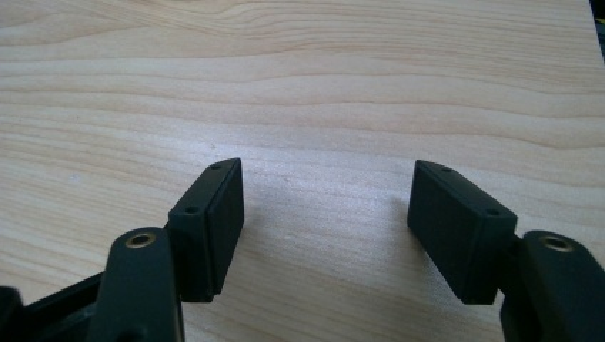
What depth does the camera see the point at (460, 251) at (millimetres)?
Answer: 72
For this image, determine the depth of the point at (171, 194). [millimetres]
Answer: 118
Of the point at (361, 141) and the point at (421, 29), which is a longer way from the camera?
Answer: point at (421, 29)
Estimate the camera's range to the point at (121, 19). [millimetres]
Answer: 162
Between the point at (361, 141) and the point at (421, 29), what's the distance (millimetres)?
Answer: 72
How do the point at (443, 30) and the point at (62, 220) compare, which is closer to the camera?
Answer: point at (62, 220)
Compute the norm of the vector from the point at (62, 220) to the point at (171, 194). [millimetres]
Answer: 42
